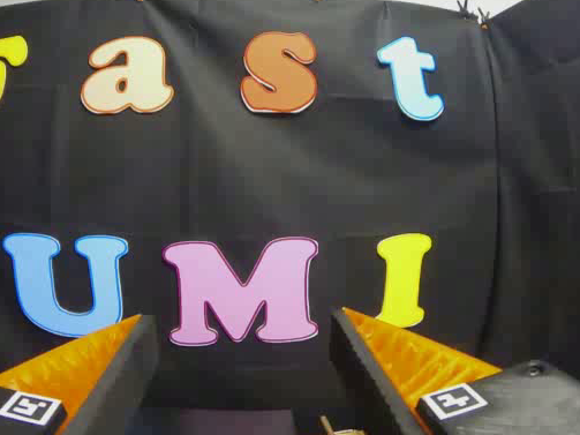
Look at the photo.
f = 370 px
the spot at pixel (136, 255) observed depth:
30 inches.
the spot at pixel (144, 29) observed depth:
30 inches.
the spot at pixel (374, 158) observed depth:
34 inches.
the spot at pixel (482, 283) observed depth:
37 inches.
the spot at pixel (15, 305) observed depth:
28 inches.
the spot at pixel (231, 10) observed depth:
31 inches.
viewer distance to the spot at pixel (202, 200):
31 inches.
